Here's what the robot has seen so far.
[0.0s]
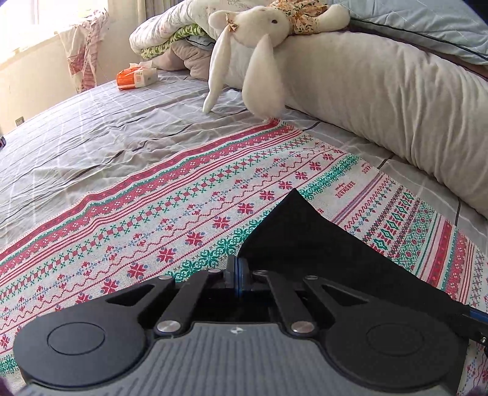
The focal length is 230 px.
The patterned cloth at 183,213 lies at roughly 0.210 m from the camera.
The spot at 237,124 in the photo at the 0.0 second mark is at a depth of 0.353 m.
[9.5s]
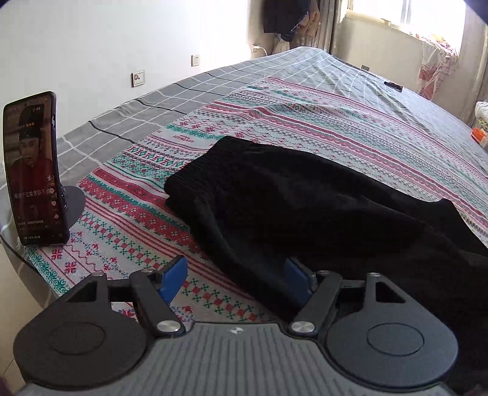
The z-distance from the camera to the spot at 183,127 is 0.385 m.
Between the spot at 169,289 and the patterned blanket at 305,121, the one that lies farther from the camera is the patterned blanket at 305,121.
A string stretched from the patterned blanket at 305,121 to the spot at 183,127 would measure 0.245 m.
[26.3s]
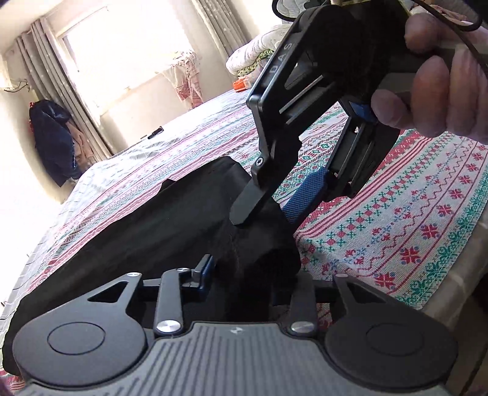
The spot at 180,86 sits 2.208 m from the camera.
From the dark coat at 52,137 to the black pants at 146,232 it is 2.329 m.
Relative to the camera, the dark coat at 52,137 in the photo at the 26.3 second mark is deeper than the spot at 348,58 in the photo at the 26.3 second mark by 1.536 m.
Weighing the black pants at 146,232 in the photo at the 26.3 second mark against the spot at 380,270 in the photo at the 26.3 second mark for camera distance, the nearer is the spot at 380,270 in the photo at the 26.3 second mark.
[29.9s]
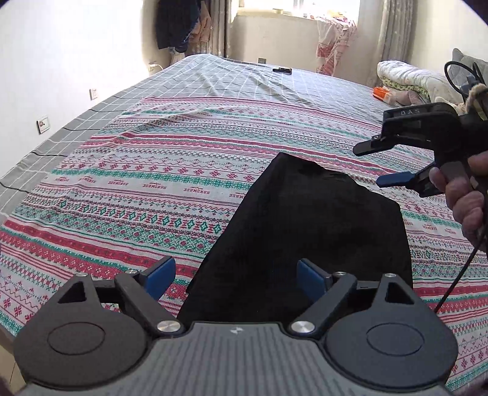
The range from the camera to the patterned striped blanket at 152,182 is 0.351 m.
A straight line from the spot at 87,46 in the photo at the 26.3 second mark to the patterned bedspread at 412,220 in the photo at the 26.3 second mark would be 3.121 m long.
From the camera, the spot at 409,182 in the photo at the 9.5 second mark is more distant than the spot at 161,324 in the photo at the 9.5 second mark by 0.263 m.
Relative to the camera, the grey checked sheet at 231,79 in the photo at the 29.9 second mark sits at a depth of 0.914 m.
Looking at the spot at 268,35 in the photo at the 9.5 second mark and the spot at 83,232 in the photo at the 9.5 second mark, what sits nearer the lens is the spot at 83,232 in the photo at the 9.5 second mark.
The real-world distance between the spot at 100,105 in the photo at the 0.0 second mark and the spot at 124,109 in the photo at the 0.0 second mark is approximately 0.158 m.
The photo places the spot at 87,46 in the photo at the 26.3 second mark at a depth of 1.699 m.
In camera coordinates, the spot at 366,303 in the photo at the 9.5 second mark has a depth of 0.065 m.
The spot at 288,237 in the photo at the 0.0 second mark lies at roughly 0.180 m from the camera.
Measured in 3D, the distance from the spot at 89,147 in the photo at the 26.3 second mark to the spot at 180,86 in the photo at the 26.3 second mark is 1.206 m.
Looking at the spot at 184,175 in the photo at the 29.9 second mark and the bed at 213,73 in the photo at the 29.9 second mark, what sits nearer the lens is the spot at 184,175 in the photo at the 29.9 second mark.
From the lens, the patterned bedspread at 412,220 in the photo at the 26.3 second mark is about 0.137 m away.
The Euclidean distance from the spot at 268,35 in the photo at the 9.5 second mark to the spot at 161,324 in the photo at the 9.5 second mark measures 2.574 m.
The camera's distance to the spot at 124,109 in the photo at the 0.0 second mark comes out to 0.470 m.
